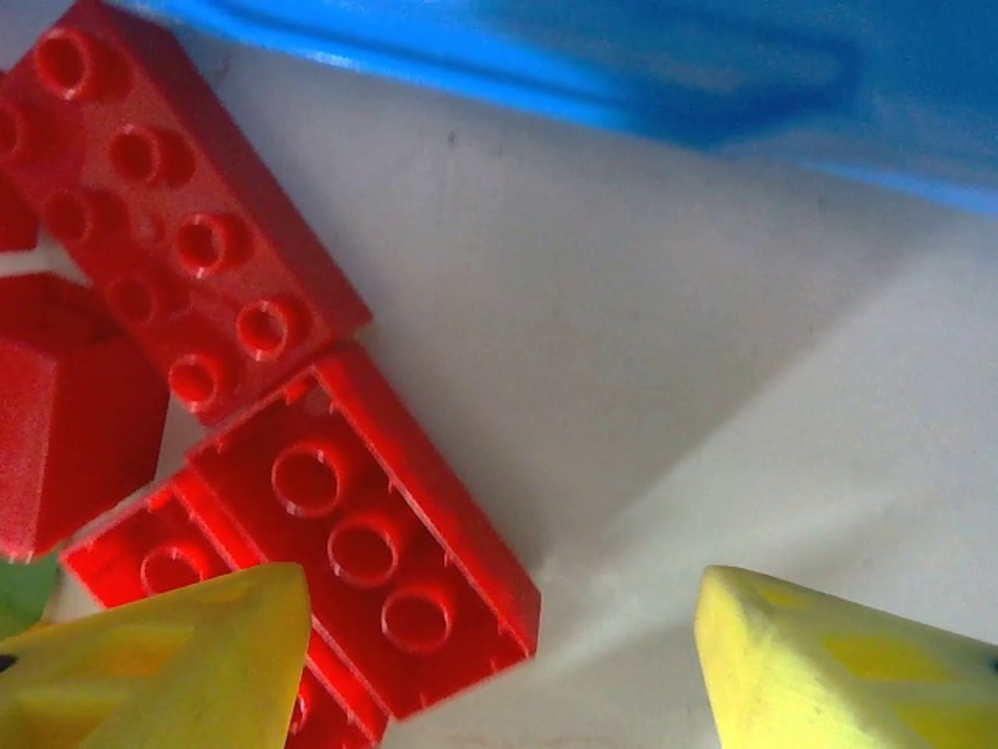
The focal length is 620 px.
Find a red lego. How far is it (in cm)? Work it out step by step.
Pixel: (122, 149)
Endpoints: (80, 264), (249, 143)
Apparent size = sqrt((249 - 80)^2 + (264 - 143)^2) = 208 px
Actual size: about 3.5 cm
Depth = focal length * actual size / apparent size = 620 * 3.5 / 208 = 10.4 cm
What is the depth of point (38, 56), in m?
0.091
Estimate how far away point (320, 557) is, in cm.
11.0
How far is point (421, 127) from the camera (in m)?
0.107
